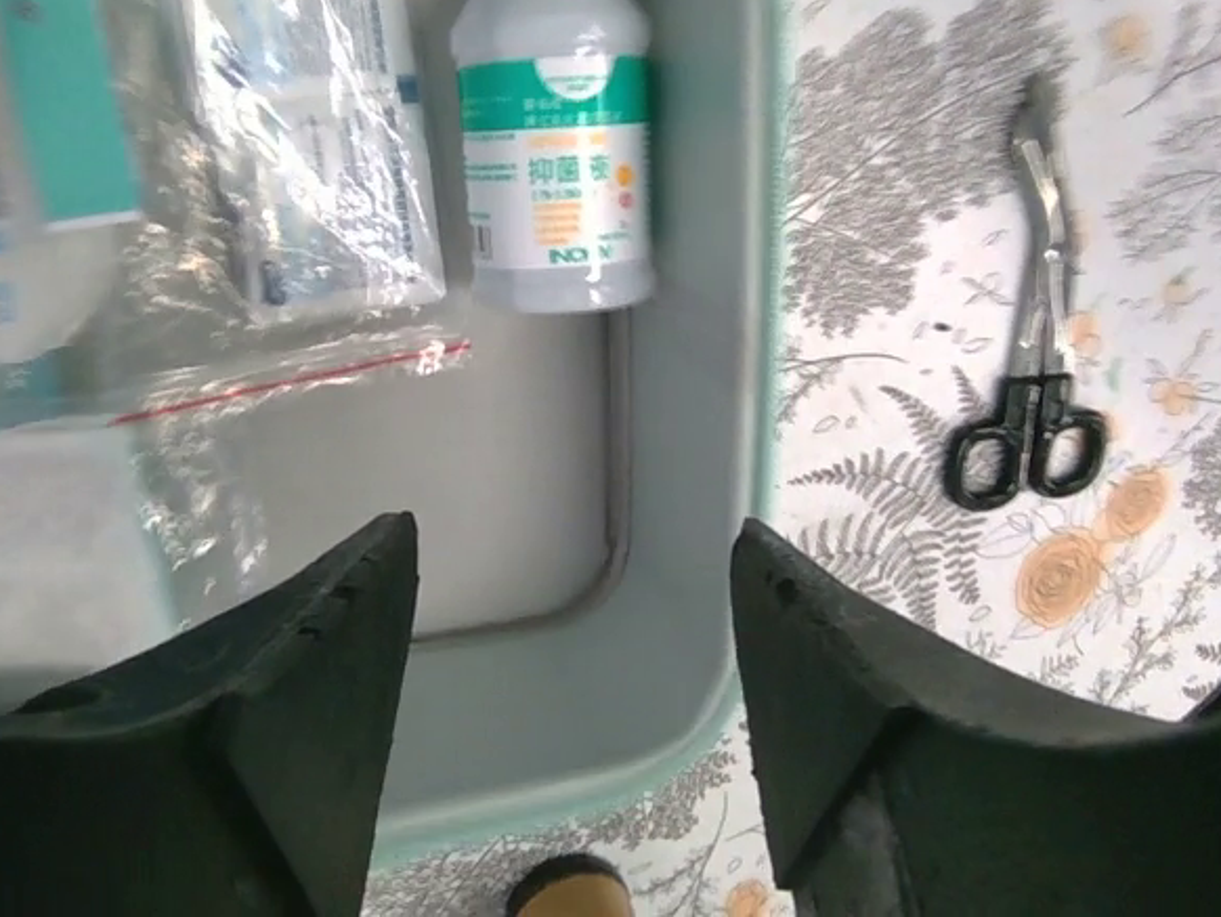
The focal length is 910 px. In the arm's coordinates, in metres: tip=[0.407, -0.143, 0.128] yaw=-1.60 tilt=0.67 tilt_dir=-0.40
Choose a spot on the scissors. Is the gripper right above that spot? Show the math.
Scissors: at (1037, 414)
Where the gripper would land: (463, 395)
Offset right in the picture ≈ 0.202 m
Offset up in the picture ≈ -0.019 m
Picture right, in the arm's axes = (cos(yaw), sin(yaw)) = (cos(-1.60), sin(-1.60)) = (-0.029, -1.000)
Picture up, in the arm's axes = (-sin(yaw), cos(yaw)) = (1.000, -0.029)
Move = offset right × picture right + offset up × picture up = 0.202 × (-0.029, -1.000) + (-0.019) × (1.000, -0.029) = (-0.025, -0.201) m
New position = tip + move = (0.407, -0.143) + (-0.025, -0.201) = (0.382, -0.344) m
Length of the move = √((-0.025)² + (-0.201)²) = 0.203 m
Lined up (within 0.02 m)? 0.203 ≥ 0.02, so no
